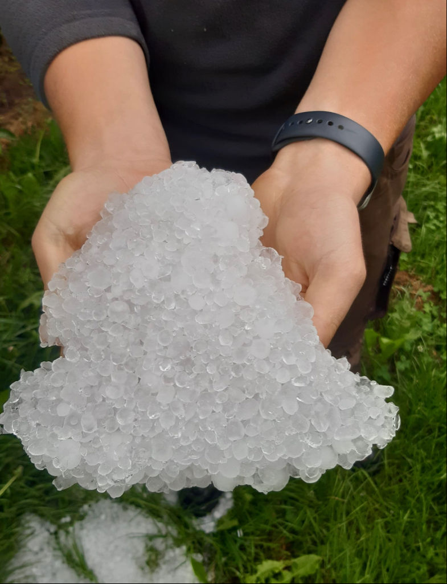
| the wristwatch distance to camera (inches) | 23 |
